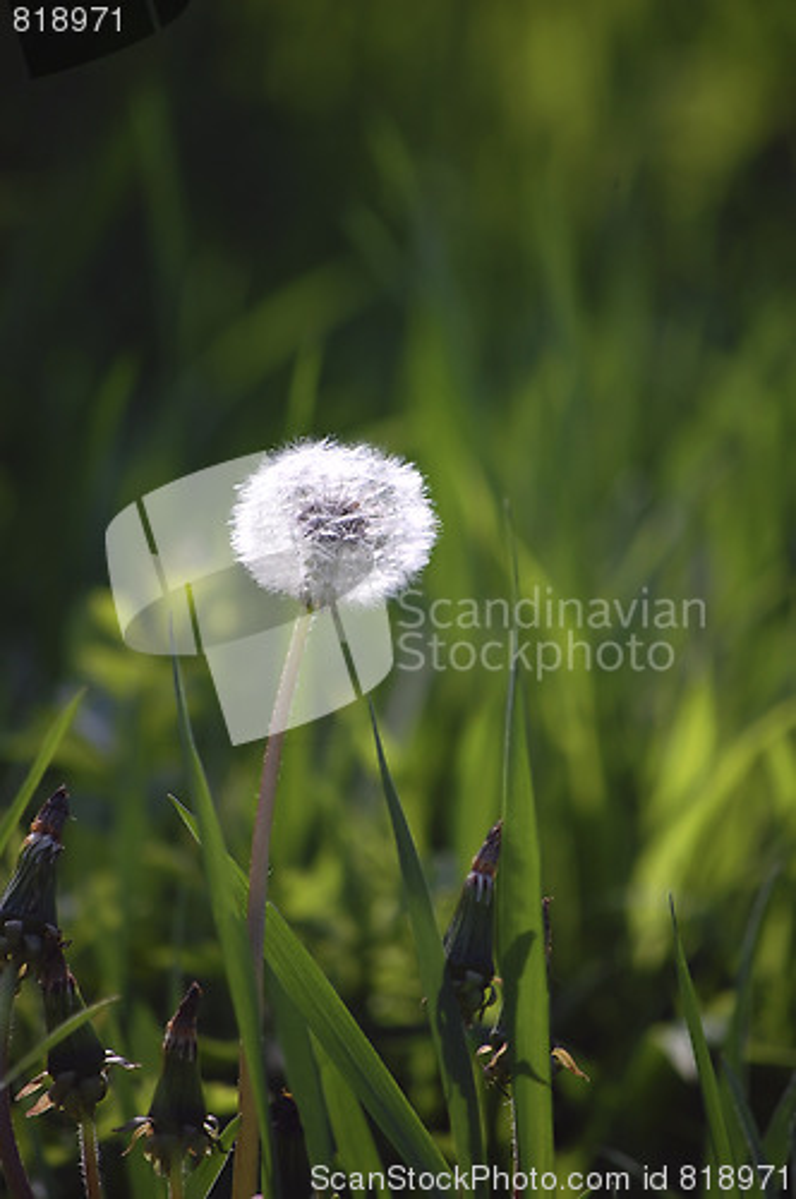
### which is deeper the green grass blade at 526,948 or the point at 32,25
the point at 32,25

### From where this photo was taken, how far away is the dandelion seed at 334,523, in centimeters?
about 42.3 cm

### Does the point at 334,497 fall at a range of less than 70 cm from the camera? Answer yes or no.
yes

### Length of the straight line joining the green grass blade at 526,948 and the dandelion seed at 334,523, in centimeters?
about 9.8 cm

